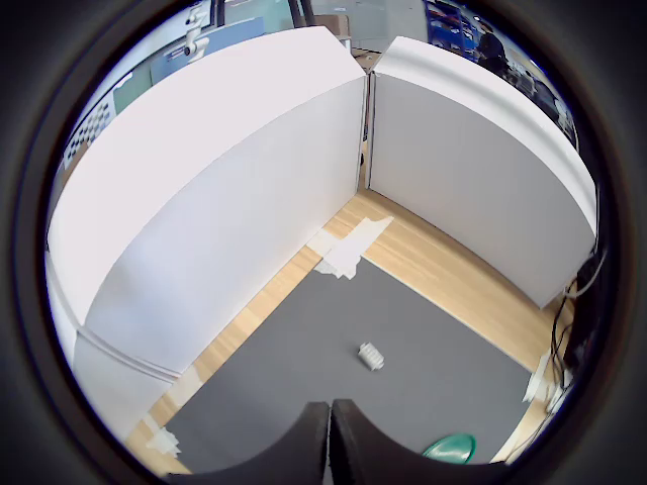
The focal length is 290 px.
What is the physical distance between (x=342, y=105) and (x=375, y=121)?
0.063m

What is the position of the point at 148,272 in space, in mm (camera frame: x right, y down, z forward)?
(-127, 16, 162)

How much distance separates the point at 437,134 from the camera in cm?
25.2

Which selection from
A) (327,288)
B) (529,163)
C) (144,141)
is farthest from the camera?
(327,288)

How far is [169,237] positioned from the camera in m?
0.171

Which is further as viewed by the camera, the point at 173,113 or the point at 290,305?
the point at 290,305

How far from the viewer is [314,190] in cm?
30.2

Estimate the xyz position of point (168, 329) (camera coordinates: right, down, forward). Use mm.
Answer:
(-143, 72, 207)

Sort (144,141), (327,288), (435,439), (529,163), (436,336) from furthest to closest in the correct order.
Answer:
(327,288) > (436,336) > (435,439) > (529,163) > (144,141)

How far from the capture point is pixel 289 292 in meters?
0.318

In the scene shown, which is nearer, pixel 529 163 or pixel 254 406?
pixel 529 163

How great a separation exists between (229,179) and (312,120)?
0.094m

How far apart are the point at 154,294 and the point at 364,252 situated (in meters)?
0.246

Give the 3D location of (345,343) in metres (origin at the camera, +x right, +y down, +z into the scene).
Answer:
(0.019, 0.095, 0.283)

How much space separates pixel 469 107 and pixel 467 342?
0.834ft

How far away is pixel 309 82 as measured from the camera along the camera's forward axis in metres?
0.201

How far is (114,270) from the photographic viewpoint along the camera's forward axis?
0.423 ft

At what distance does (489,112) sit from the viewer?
186mm

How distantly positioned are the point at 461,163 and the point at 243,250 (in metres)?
0.237

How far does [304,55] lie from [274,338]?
285mm

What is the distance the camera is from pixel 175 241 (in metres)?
0.178

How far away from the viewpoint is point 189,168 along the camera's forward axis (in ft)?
0.522

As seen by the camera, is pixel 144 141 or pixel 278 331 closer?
pixel 144 141
